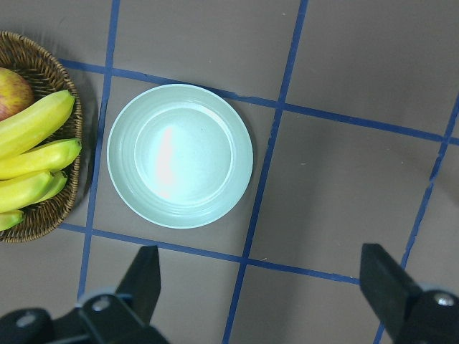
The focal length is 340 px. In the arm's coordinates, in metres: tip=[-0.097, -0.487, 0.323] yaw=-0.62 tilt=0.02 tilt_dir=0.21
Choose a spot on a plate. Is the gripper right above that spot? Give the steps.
Plate: at (181, 154)
Going straight down, the gripper lands at: (245, 157)
Offset right in the image ≈ -0.090 m
Offset up in the image ≈ 0.004 m
Image right, in the arm's axes = (cos(yaw), sin(yaw)) = (cos(-0.62), sin(-0.62)) = (0.814, -0.581)
Image up, in the arm's axes = (-sin(yaw), cos(yaw)) = (0.581, 0.814)
Move = offset right × image right + offset up × image up = -0.090 × (0.814, -0.581) + 0.004 × (0.581, 0.814) = (-0.071, 0.056) m
New position = tip + move = (-0.097, -0.487) + (-0.071, 0.056) = (-0.168, -0.431) m
Length of the move = √((-0.071)² + 0.056²) = 0.090 m
Lined up (within 0.02 m)? 0.090 ≥ 0.02, so no
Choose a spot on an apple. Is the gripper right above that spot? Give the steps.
Apple: at (16, 94)
Going straight down, the gripper lands at: (245, 157)
Offset right in the image ≈ -0.274 m
Offset up in the image ≈ 0.087 m
Image right, in the arm's axes = (cos(yaw), sin(yaw)) = (cos(-0.62), sin(-0.62)) = (0.814, -0.581)
Image up, in the arm's axes = (-sin(yaw), cos(yaw)) = (0.581, 0.814)
Move = offset right × image right + offset up × image up = -0.274 × (0.814, -0.581) + 0.087 × (0.581, 0.814) = (-0.172, 0.230) m
New position = tip + move = (-0.097, -0.487) + (-0.172, 0.230) = (-0.269, -0.257) m
Length of the move = √((-0.172)² + 0.230²) = 0.287 m
Lined up (within 0.02 m)? 0.287 ≥ 0.02, so no
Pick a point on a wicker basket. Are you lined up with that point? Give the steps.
Wicker basket: at (23, 56)
Going straight down, the gripper lands at: (245, 157)
Offset right in the image ≈ -0.288 m
Offset up in the image ≈ 0.136 m
Image right, in the arm's axes = (cos(yaw), sin(yaw)) = (cos(-0.62), sin(-0.62)) = (0.814, -0.581)
Image up, in the arm's axes = (-sin(yaw), cos(yaw)) = (0.581, 0.814)
Move = offset right × image right + offset up × image up = -0.288 × (0.814, -0.581) + 0.136 × (0.581, 0.814) = (-0.155, 0.278) m
New position = tip + move = (-0.097, -0.487) + (-0.155, 0.278) = (-0.252, -0.209) m
Length of the move = √((-0.155)² + 0.278²) = 0.318 m
Lined up (within 0.02 m)? 0.318 ≥ 0.02, so no
